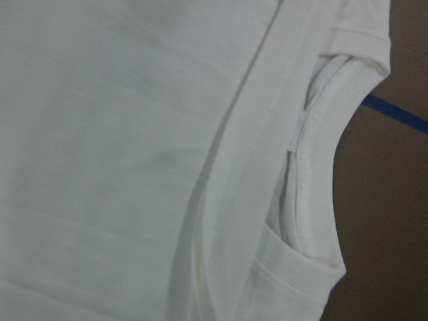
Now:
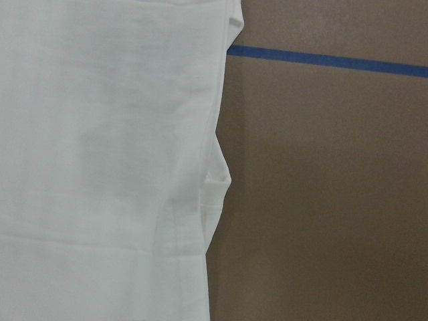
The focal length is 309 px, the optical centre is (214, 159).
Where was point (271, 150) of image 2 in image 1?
[390, 238]
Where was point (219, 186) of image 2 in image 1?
[326, 272]
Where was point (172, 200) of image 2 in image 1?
[264, 279]
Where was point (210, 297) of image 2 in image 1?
out of view
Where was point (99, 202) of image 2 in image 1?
[160, 260]
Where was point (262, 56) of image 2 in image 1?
[398, 118]
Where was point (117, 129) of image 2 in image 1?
[209, 161]
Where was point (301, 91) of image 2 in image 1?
out of view
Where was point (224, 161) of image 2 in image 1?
[336, 239]
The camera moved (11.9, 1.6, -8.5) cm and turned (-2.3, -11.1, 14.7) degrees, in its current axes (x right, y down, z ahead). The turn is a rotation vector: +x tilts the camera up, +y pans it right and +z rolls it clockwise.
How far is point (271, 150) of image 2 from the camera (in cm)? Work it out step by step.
In image 1: (390, 238)
Lens distortion: small
Corrected for the turn = (390, 238) rotated by (2.3, 11.1, -14.7) degrees = (494, 174)
Parallax in x = 494 - 271 = 223 px
Pixels from centre = 494 - 214 = 280 px
Depth = (focal length · move right - pixels from centre · move ahead) / parallax = (309 · 11.9 - 280 · (-8.5)) / 223 = (3677.1 - (-2380)) / 223 = 6057.1 / 223 = 27.2 cm
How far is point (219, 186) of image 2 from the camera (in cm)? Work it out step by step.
In image 1: (326, 272)
Lens distortion: small
Corrected for the turn = (326, 272) rotated by (2.3, 11.1, -14.7) degrees = (424, 226)
Parallax in x = 424 - 219 = 205 px
Pixels from centre = 424 - 214 = 210 px
Depth = (focal length · move right - pixels from centre · move ahead) / parallax = (309 · 11.9 - 210 · (-8.5)) / 205 = (3677.1 - (-1785)) / 205 = 5462.1 / 205 = 26.6 cm
